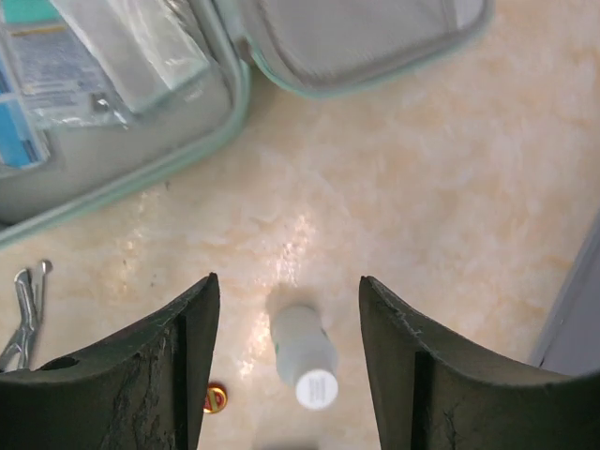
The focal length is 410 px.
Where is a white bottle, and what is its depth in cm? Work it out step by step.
Position in the image: (306, 352)
Opposite edges: (277, 371), (332, 345)
Span in the image = √((332 - 277)² + (371 - 345)²) = 61 px
True span ≈ 4.4 cm
Depth = focal length × true span / span in the image = 410 × 4.4 / 61 = 29.6 cm
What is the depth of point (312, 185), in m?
0.341
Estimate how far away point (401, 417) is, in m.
0.091
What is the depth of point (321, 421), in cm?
37.7
